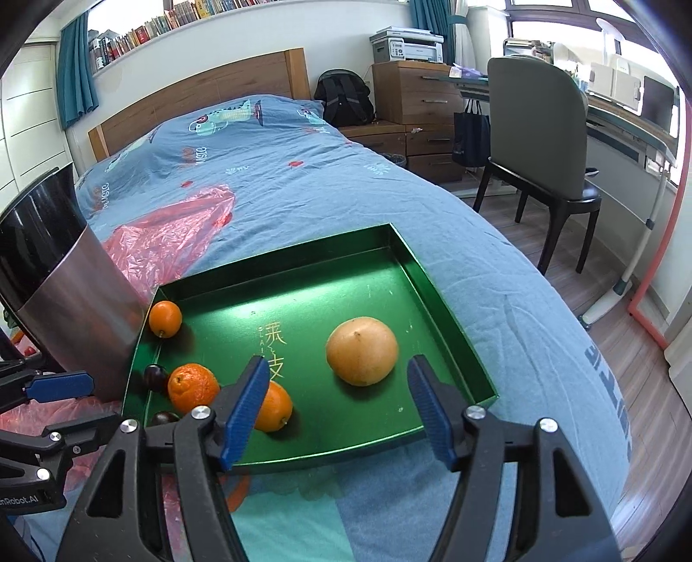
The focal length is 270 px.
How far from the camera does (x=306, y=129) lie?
1032 millimetres

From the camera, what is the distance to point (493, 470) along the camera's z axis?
0.048 m

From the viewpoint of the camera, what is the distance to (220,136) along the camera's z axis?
97.4 cm

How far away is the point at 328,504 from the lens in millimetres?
133

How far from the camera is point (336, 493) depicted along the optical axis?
0.138m

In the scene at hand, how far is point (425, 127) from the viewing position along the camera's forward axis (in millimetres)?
1348

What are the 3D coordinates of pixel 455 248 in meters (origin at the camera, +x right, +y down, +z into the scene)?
(0.136, -0.048, 0.286)

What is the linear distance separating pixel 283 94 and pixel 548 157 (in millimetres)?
1486

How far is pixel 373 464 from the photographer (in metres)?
0.150

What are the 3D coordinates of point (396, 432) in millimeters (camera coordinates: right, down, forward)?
(42, 101, 166)

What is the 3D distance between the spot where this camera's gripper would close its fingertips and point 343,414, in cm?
7.6

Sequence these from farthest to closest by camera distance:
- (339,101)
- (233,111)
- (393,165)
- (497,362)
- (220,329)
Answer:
(339,101), (233,111), (393,165), (220,329), (497,362)

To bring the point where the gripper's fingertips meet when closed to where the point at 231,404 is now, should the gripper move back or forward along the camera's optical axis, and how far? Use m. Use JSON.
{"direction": "back", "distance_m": 0.048}

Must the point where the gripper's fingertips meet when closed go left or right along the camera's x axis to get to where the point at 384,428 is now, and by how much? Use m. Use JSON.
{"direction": "right", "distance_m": 0.032}

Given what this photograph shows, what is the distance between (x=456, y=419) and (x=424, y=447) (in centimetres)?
10.6

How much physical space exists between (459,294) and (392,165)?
45.4 centimetres

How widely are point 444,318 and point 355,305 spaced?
87mm

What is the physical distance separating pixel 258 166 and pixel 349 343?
679 mm

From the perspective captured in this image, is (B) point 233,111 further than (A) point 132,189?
Yes

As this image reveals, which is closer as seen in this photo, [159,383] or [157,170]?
[159,383]

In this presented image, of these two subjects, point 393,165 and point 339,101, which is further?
point 339,101

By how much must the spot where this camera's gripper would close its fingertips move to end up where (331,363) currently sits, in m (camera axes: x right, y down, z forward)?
(-0.006, 0.017, 0.060)

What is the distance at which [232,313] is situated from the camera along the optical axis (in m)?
0.271

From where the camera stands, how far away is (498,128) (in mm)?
705

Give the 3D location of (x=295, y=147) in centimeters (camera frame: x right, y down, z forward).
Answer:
(-14.4, -48.1, 80.0)

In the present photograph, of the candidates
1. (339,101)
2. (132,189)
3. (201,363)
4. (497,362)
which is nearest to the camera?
(497,362)

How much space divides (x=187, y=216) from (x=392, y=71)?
57.48 inches
